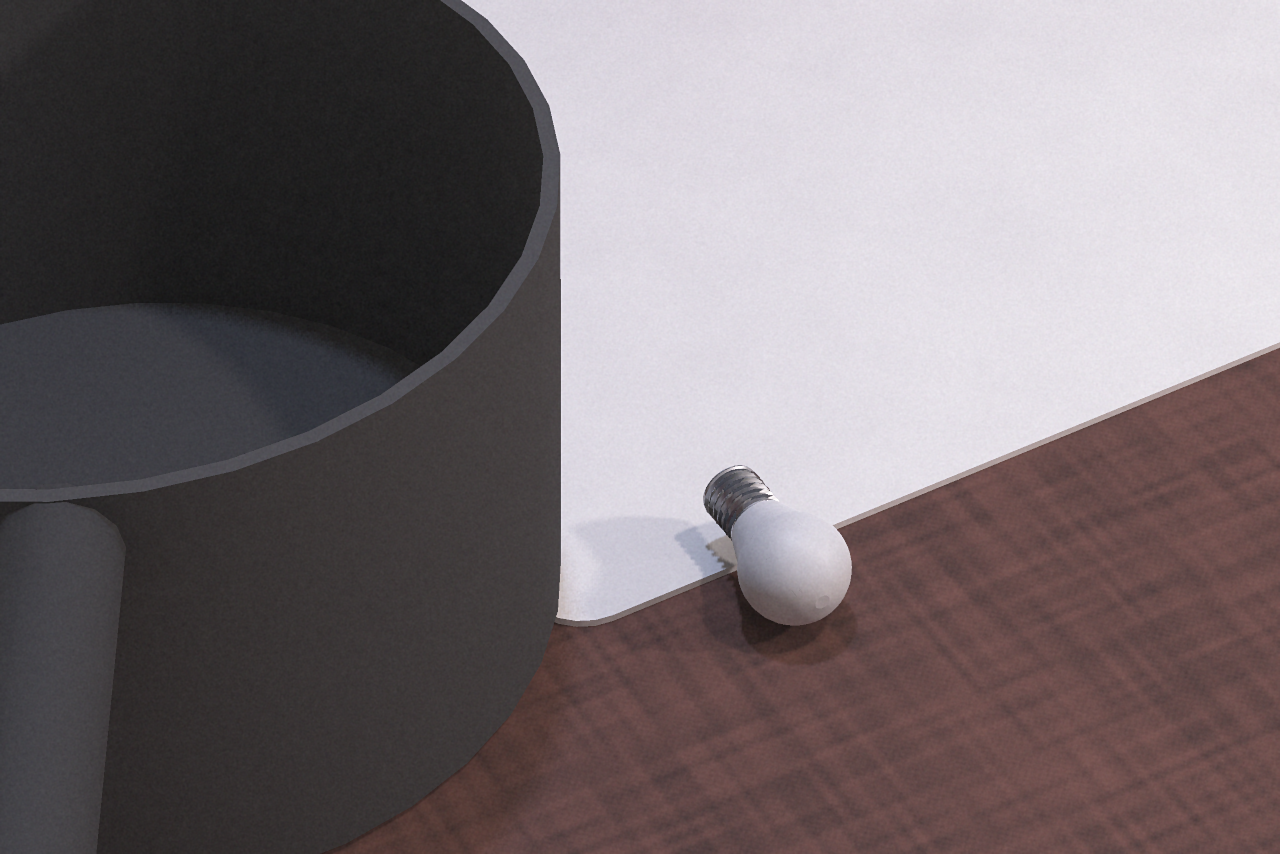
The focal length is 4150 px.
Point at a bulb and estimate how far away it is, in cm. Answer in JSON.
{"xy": [779, 549], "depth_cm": 75.8}
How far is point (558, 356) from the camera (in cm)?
74.1
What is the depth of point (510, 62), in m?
0.746
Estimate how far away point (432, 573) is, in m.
0.707
